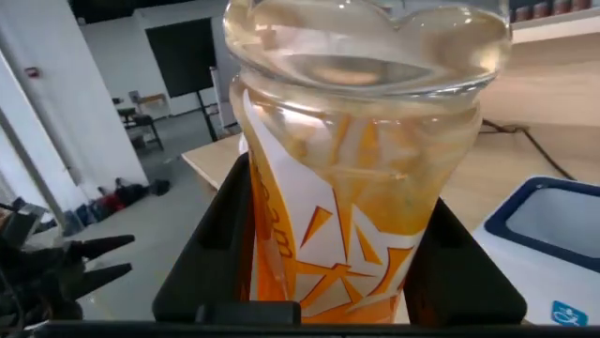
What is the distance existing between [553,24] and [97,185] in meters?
3.391

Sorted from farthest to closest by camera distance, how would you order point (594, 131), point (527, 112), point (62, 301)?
point (527, 112), point (594, 131), point (62, 301)

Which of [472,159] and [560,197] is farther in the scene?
[472,159]

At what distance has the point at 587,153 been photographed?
0.400m

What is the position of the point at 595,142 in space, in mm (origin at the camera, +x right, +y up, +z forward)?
(415, 36, 420)

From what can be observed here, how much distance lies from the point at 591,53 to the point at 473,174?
0.790 ft

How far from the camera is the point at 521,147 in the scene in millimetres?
467

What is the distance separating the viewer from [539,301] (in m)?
0.201

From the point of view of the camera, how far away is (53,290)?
0.374m

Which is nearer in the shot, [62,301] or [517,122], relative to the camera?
[62,301]

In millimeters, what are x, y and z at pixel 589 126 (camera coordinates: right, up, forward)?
(450, 65, 465)

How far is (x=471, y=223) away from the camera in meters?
0.346

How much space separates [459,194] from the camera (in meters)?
0.404

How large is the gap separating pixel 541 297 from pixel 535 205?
0.267ft

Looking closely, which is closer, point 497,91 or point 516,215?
point 516,215

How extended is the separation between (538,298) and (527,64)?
462mm

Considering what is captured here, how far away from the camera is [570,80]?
0.466 meters

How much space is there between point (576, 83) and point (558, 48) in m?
0.060

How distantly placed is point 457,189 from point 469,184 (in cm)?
1.7

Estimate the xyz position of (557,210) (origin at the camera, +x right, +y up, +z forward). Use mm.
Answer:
(203, -33, 236)

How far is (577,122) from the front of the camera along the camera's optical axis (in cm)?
47.7

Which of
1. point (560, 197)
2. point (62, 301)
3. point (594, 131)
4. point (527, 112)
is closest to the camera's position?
point (560, 197)

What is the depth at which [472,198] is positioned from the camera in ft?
1.270
